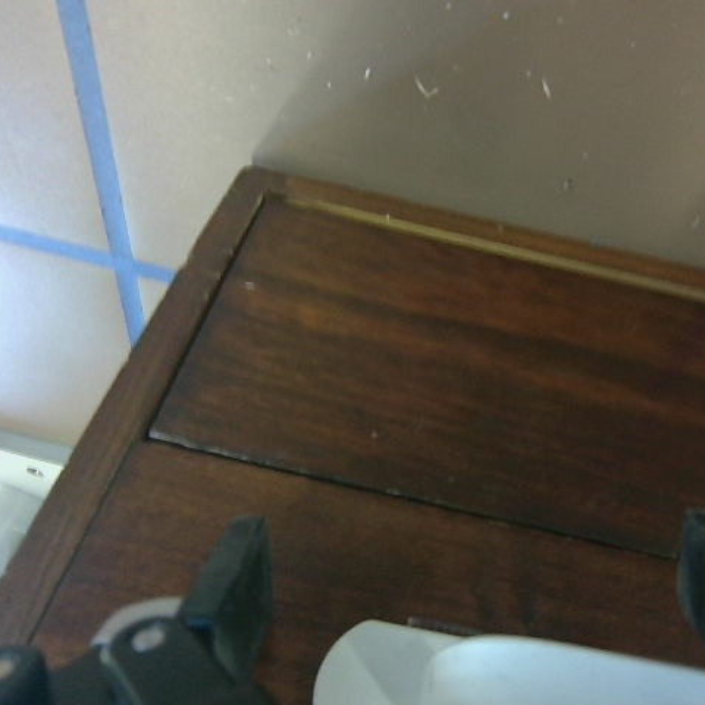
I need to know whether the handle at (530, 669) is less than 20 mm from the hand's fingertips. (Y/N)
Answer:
N
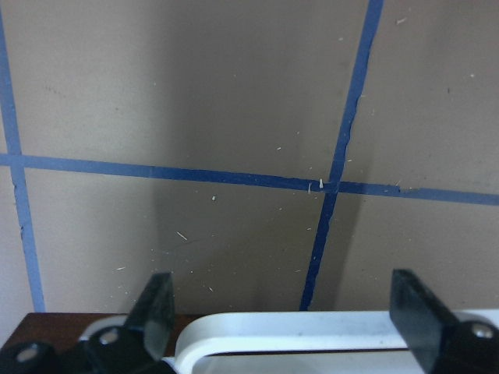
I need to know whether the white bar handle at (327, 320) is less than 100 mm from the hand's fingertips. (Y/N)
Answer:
Y
